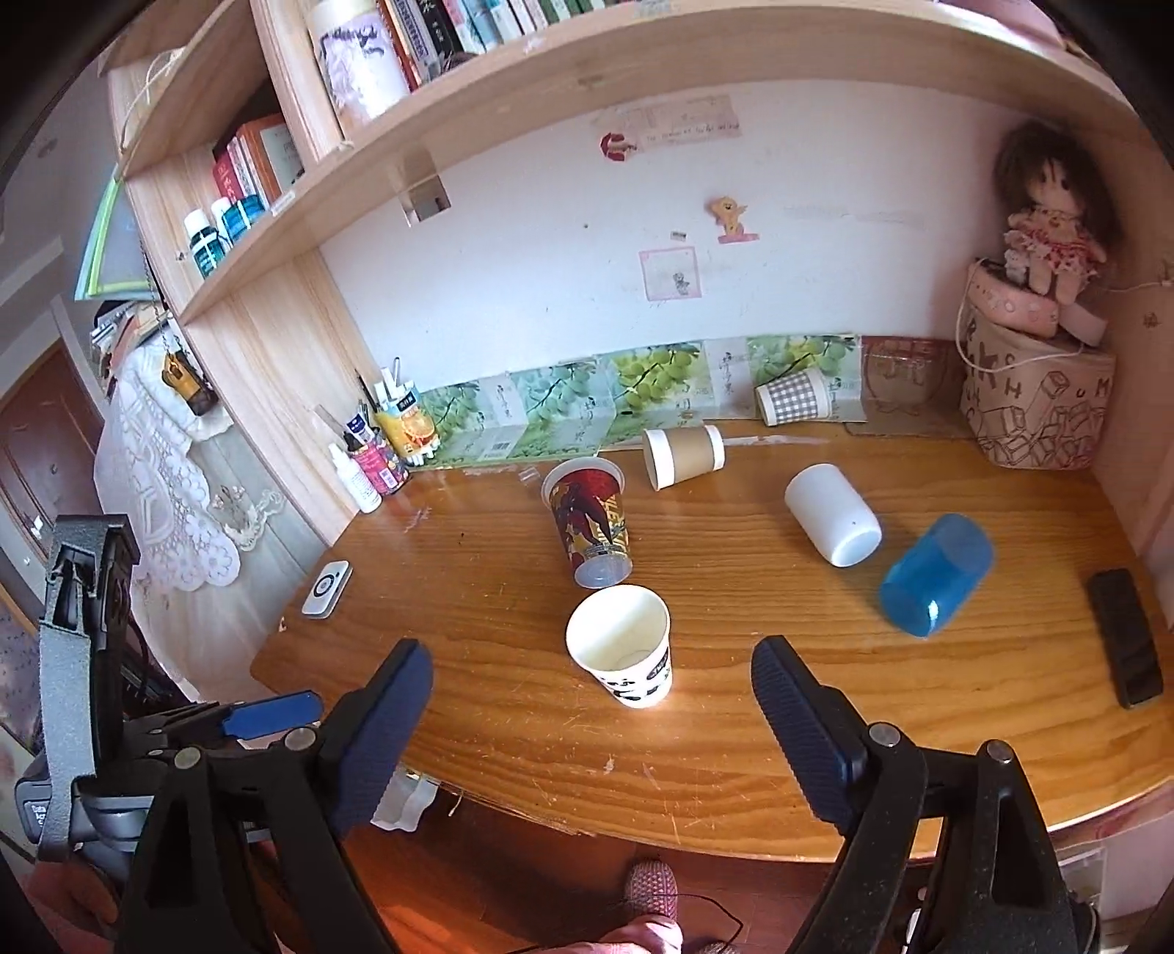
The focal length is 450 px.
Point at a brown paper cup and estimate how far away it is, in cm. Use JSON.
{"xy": [683, 456], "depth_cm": 48.1}
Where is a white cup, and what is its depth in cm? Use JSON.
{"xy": [833, 514], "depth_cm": 35.2}
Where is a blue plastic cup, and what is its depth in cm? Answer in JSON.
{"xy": [936, 573], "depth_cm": 27.4}
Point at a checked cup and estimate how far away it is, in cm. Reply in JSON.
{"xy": [795, 397], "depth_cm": 49.7}
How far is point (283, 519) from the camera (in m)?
0.64
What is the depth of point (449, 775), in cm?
33.0
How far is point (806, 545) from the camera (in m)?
0.40
